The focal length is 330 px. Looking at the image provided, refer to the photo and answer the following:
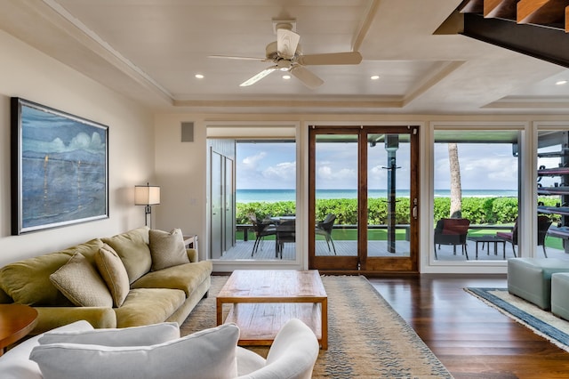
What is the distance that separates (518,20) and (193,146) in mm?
4346

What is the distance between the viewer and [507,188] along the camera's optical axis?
532cm

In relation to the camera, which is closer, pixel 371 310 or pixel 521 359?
pixel 521 359

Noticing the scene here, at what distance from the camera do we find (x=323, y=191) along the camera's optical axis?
532cm

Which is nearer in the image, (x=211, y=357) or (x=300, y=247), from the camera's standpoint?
(x=211, y=357)

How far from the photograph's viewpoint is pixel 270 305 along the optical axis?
3479 millimetres

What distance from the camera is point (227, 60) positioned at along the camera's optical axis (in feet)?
10.9

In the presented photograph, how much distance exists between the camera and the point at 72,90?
3205mm

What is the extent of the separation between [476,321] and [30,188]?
4215 millimetres

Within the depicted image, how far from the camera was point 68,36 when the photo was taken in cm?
250

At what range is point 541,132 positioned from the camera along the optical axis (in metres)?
5.24

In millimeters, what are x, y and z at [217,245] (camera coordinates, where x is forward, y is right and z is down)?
(5832, -1179, 992)

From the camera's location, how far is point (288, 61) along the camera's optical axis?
8.57 ft

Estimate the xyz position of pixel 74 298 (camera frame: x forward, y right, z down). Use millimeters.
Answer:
(2221, -1406, 728)

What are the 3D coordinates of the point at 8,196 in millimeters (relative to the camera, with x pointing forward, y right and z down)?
(2453, -2040, 49)

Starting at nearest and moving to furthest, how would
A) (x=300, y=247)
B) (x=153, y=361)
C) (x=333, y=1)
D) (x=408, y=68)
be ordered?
(x=153, y=361), (x=333, y=1), (x=408, y=68), (x=300, y=247)

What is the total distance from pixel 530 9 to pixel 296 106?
3.30m

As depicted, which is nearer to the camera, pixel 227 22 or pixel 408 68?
pixel 227 22

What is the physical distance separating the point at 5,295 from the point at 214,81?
2905 mm

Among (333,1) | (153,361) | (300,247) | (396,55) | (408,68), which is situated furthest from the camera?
(300,247)

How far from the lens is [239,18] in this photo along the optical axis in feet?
8.25

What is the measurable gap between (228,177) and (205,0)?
455cm

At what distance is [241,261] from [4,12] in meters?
4.04
